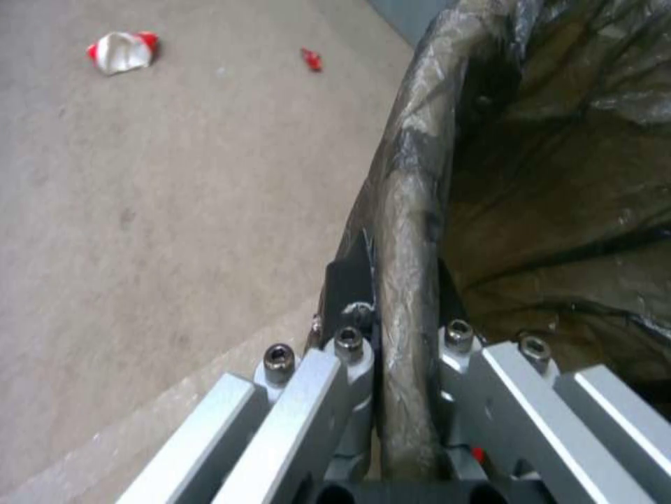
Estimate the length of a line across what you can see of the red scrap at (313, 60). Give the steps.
True span: about 6.1 cm
Edge pixels: (305, 48), (320, 70)
Span in pixels = sqrt((320 - 305)^2 + (70 - 48)^2) = 27 px
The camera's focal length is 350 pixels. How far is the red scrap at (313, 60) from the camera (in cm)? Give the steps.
Depth = focal length * true span / span in pixels = 350 * 6.1 / 27 = 79.1 cm
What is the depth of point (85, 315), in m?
0.523
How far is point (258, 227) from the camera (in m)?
0.595
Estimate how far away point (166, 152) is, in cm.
68.2
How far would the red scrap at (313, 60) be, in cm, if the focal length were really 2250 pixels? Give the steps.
Depth = focal length * true span / span in pixels = 2250 * 6.1 / 27 = 508.3 cm
